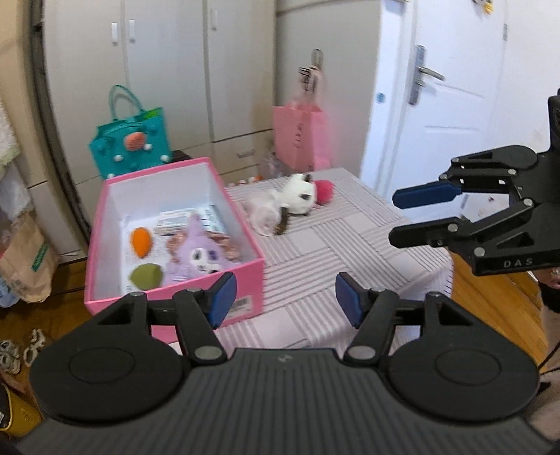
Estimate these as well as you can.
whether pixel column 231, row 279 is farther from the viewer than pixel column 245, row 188 no
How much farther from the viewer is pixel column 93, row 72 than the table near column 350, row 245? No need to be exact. 25 cm
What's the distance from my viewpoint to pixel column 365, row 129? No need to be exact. 80 cm
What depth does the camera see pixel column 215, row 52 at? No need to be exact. 96 cm
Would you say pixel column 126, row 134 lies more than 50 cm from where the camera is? yes
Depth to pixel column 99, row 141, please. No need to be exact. 72 cm
